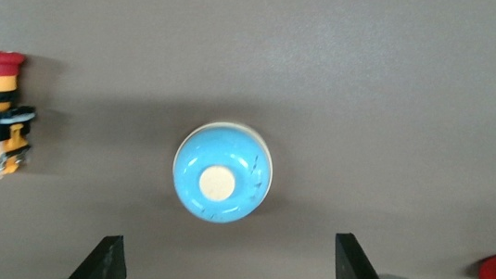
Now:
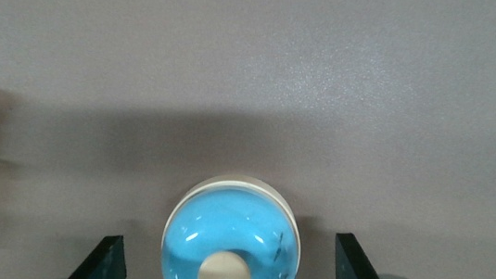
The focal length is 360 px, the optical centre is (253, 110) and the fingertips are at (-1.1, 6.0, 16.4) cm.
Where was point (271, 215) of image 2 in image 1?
[250, 145]
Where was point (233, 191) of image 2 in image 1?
[223, 129]
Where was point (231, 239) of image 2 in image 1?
[221, 158]
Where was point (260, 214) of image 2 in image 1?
[242, 143]
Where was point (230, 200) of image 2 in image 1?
[222, 134]
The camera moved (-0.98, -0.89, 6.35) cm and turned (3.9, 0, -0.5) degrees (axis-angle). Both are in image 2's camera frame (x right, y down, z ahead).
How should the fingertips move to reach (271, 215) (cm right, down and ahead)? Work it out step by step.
In image 1: (250, 145)
Lens distortion: small
Corrected for the turn = (250, 145) rotated by (-3.9, 0, 0.5) degrees = (250, 170)
Shift in y = 170 − 215 = -45 px
Pixels from centre = 170 − 110 = 60 px
Depth = (focal length × move down − pixels from centre × move ahead) ÷ shift = (360 × (-0.89) − 60 × 6.35) ÷ (-45) = (-320.4 − 381) ÷ (-45) = -701.4 ÷ (-45) = 15.6 cm
Right of the camera = (x − centre x) × depth ÷ focal length = (271 − 253) × 15.6 ÷ 360 = 0.8 cm
Down from the camera = (y − centre y) × depth ÷ focal length = (215 − 110) × 15.6 ÷ 360 = 4.5 cm
Offset = (right, down, depth) − fingertips = (0.8, 4.5, 15.6) − (-1.1, 6.0, 16.4) = (1.9, -1.5, -0.8) cm
Would closing now pinch that exact spot? maybe
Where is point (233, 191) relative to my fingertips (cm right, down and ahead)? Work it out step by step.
In image 1: (223, 129)
Lens distortion: small
Corrected for the turn = (223, 129) rotated by (-3.9, 0, 0.5) degrees = (223, 153)
Shift in y = 153 − 191 = -38 px
Pixels from centre = 153 − 110 = 43 px
Depth = (focal length × move down − pixels from centre × move ahead) ÷ shift = (360 × (-0.89) − 43 × 6.35) ÷ (-38) = (-320.4 − 273.05) ÷ (-38) = -593.45 ÷ (-38) = 15.6 cm
Right of the camera = (x − centre x) × depth ÷ focal length = (233 − 253) × 15.6 ÷ 360 = -0.9 cm
Down from the camera = (y − centre y) × depth ÷ focal length = (191 − 110) × 15.6 ÷ 360 = 3.5 cm
Offset = (right, down, depth) − fingertips = (-0.9, 3.5, 15.6) − (-1.1, 6.0, 16.4) = (0.2, -2.5, -0.8) cm
Would closing now pinch that exact spot? no
